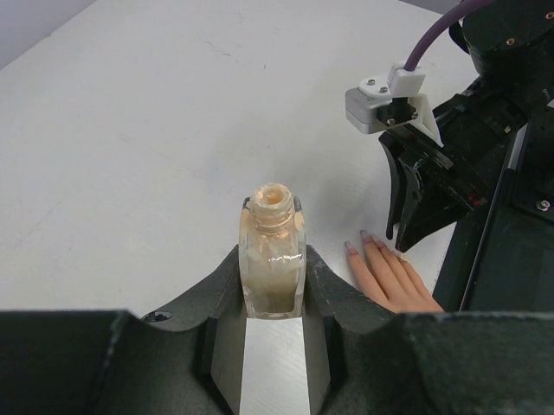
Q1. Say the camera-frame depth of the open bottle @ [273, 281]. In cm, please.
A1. About 11.3 centimeters from the camera.

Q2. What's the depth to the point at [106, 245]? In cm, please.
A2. 39.6 centimeters.

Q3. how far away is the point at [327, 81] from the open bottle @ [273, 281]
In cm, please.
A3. approx 47.7 centimeters

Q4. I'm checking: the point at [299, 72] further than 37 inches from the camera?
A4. Nope

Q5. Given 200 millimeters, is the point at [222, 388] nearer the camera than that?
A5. Yep

